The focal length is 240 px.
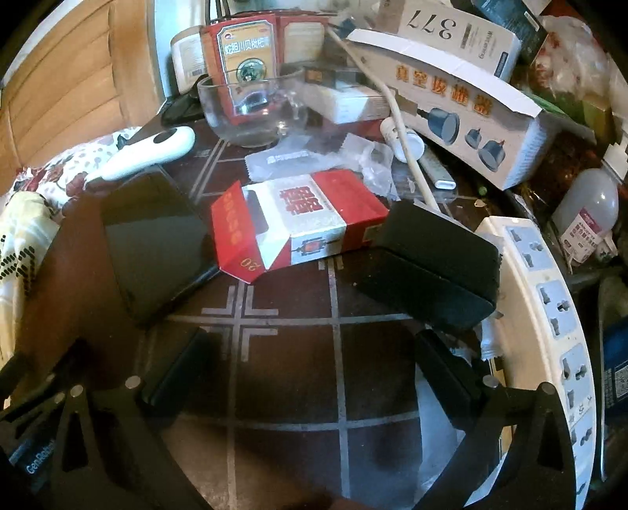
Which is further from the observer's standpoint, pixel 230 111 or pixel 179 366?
pixel 230 111

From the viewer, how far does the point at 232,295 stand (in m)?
0.12

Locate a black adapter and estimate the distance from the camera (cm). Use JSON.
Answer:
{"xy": [431, 263], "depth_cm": 8.8}

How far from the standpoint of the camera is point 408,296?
10.4 centimetres

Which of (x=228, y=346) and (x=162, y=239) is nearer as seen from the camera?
(x=228, y=346)

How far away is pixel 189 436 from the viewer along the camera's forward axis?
80 mm

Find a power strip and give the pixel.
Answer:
(550, 314)

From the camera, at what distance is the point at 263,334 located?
11.2 centimetres

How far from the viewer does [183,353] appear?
3.18 inches

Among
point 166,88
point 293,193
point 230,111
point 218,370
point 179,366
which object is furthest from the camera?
point 166,88

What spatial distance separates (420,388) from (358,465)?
0.05 metres

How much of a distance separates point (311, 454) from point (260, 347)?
5.7 centimetres

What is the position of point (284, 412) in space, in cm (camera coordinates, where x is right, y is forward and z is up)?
(-1.3, 9.1, -6.6)

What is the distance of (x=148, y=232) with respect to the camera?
135 millimetres

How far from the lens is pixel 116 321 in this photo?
10.8cm

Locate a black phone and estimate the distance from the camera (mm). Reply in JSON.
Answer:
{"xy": [153, 243], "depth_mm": 130}

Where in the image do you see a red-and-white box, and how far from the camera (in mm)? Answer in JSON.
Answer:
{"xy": [298, 223], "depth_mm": 115}

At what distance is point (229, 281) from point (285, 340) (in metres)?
0.05

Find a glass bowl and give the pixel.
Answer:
[251,114]

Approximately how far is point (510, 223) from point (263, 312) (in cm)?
15.0

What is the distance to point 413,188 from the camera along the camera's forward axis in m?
0.17

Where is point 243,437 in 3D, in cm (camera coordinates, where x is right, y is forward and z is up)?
(-3.2, 8.3, -7.8)
